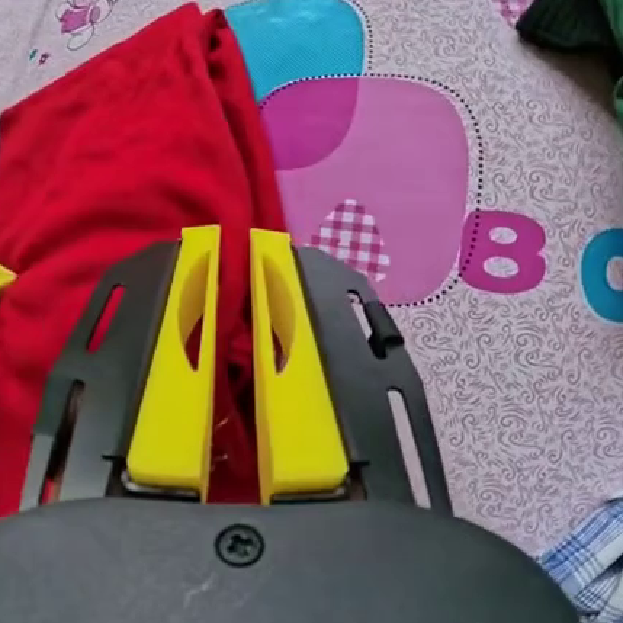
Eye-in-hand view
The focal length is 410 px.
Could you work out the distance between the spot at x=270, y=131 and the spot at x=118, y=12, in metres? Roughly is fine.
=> My estimate is 0.24 m.
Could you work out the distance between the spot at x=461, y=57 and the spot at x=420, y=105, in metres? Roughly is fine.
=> My estimate is 0.04 m.
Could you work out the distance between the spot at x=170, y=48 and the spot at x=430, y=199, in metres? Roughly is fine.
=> My estimate is 0.20 m.
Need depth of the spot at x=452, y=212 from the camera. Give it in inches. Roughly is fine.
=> 8 in, roughly.
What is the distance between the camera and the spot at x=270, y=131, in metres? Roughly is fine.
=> The depth is 0.25 m.
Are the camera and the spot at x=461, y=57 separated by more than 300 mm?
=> No
